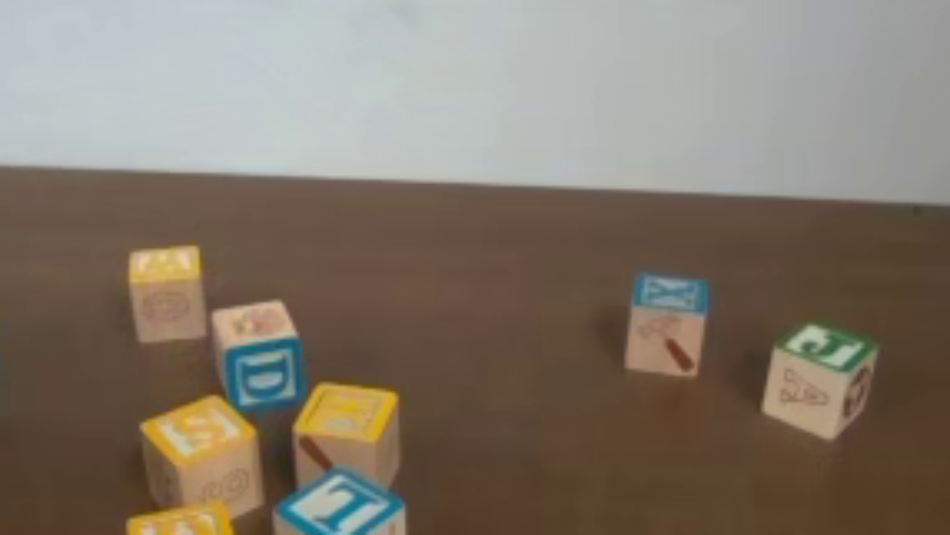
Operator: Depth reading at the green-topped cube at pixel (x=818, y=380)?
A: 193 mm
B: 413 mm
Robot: B
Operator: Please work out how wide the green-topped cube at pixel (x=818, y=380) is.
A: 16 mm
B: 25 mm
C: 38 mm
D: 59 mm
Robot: C
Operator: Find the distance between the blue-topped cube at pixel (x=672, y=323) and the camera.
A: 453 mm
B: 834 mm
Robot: A
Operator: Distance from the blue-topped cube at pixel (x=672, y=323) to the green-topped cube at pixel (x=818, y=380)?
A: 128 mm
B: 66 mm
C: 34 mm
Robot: B
